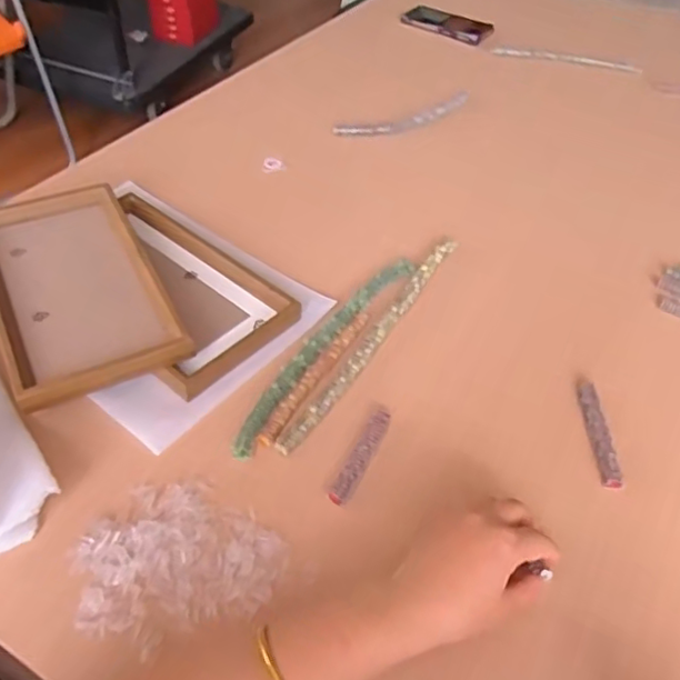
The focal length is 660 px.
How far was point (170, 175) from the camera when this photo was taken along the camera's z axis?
0.816m

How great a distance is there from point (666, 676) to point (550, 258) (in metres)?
0.436

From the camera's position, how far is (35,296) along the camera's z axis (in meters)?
0.609

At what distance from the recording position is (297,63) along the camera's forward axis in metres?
1.024

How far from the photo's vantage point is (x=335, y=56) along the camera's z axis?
105.5 cm

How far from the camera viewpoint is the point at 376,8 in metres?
1.186

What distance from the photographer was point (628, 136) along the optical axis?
0.929 m

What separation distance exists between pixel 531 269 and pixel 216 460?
1.343ft

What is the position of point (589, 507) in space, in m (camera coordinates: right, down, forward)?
(0.203, 0.136, 0.533)

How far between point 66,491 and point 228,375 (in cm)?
16.6

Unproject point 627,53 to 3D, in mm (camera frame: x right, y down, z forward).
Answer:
(504, -502, 1150)

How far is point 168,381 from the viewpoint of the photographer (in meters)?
0.577

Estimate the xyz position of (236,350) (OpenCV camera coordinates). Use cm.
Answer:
(-9.6, 1.0, 60.8)

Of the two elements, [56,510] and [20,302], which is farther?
[20,302]

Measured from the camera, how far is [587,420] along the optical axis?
588mm

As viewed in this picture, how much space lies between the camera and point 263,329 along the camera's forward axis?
0.625m

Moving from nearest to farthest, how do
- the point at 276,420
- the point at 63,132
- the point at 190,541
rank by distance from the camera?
the point at 190,541 < the point at 276,420 < the point at 63,132

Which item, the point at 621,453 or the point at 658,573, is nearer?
the point at 658,573

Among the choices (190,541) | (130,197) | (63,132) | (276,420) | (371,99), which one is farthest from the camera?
(63,132)

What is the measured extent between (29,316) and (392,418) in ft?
1.110

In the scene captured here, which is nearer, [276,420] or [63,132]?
[276,420]

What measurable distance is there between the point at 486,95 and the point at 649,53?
390 millimetres

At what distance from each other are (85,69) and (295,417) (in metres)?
1.677
